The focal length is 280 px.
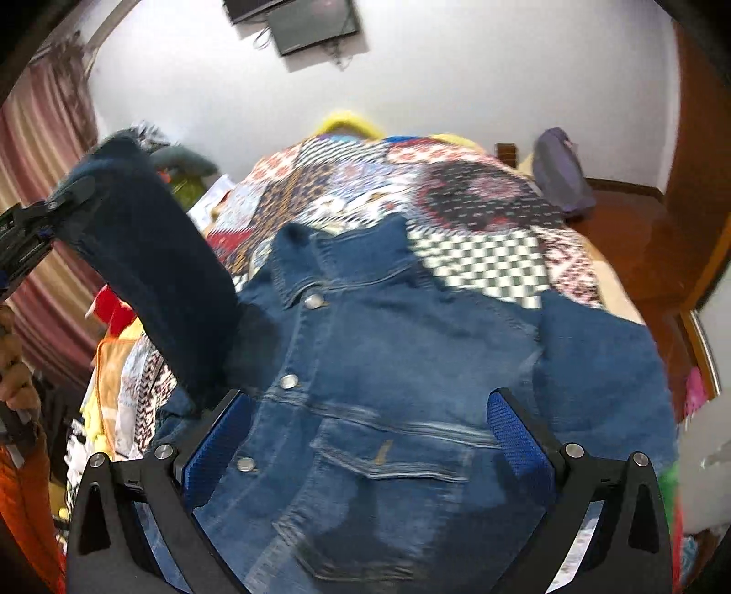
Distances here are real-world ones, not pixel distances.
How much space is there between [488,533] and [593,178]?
1.910 m

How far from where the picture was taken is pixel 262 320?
34.6 centimetres

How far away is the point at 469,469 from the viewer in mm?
181

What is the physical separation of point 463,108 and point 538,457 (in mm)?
1514

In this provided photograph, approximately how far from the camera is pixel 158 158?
109.8cm

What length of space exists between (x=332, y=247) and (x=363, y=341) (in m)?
0.133

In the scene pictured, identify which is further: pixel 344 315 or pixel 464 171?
pixel 464 171

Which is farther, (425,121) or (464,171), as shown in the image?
(425,121)

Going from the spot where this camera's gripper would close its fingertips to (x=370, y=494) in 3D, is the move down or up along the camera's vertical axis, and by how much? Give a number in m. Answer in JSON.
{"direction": "down", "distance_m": 0.108}

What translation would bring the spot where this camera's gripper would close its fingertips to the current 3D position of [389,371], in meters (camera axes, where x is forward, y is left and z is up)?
(0.138, -0.019, -0.025)

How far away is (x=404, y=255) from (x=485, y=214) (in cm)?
17.2

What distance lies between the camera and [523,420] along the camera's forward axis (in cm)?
8.1

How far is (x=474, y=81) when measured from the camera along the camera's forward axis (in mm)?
949

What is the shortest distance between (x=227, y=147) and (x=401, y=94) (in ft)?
3.446

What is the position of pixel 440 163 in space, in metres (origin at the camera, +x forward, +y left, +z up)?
(0.520, -0.149, 0.303)

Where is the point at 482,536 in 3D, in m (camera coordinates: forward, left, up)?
(0.131, -0.077, -0.156)

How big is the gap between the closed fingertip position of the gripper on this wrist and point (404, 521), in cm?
12.3

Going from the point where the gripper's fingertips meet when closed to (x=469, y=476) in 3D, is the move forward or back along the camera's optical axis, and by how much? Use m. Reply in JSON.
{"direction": "forward", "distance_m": 0.048}

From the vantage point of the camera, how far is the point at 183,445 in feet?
0.220

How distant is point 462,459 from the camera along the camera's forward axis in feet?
0.620

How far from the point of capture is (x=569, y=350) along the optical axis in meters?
0.173

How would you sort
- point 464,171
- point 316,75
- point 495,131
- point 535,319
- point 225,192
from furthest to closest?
point 495,131
point 316,75
point 225,192
point 464,171
point 535,319

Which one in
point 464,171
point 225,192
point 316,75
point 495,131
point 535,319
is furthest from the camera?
point 495,131

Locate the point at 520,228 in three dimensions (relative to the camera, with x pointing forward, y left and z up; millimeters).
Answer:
(348, -216, 113)

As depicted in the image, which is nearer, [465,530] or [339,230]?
[465,530]

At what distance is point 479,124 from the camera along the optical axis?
1132 millimetres

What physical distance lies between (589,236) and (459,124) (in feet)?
2.790
